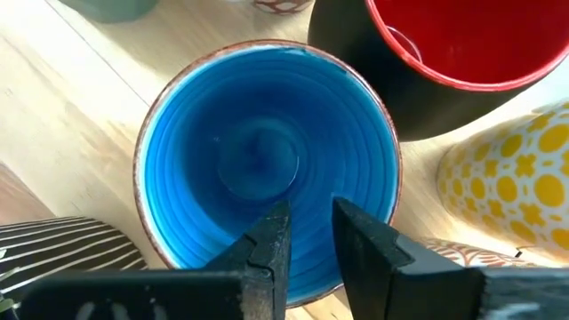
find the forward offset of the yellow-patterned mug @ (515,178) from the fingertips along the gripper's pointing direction 2.0 centimetres.
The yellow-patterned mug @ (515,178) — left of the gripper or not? No.
